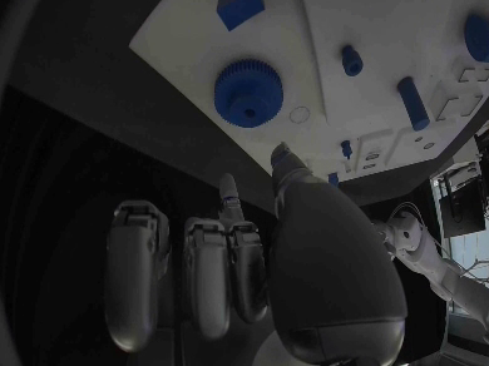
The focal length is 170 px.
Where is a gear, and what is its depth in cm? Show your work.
Pixel: (248, 93)
Edge pixels: (248, 59), (248, 128)
Span in pixels = 128 - 59 = 69 px
Real span ≈ 5.1 cm
Depth = focal length * real span / span in pixels = 170 * 5.1 / 69 = 12.6 cm
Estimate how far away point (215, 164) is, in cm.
26.0
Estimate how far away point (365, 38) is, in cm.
8.2
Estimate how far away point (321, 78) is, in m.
0.117
